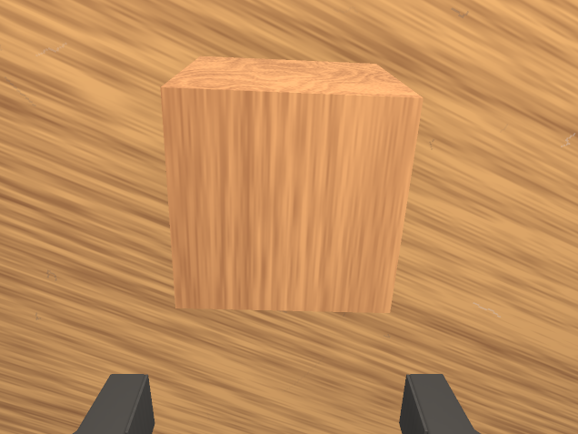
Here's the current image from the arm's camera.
Input: Estimate depth: the block at 287,183. I need it in centimetres.
Output: 9 cm.
Input: Estimate depth: pixel 334,427. I need it in centimetres.
Output: 19 cm.
Input: Estimate depth: pixel 507,47. I need it in centimetres.
Output: 13 cm.
